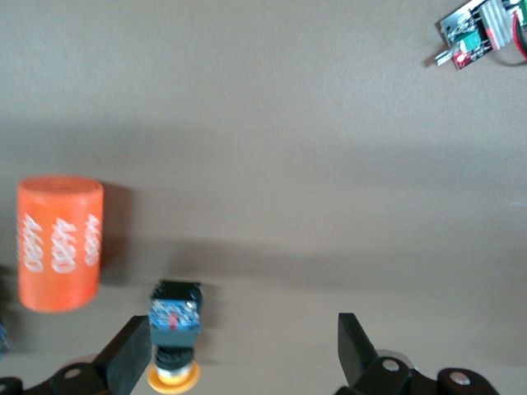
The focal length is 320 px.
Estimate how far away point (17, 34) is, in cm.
19.9
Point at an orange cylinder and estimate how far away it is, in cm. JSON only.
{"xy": [59, 206], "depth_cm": 19.2}
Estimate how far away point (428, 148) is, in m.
0.234
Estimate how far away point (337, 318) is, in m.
0.270
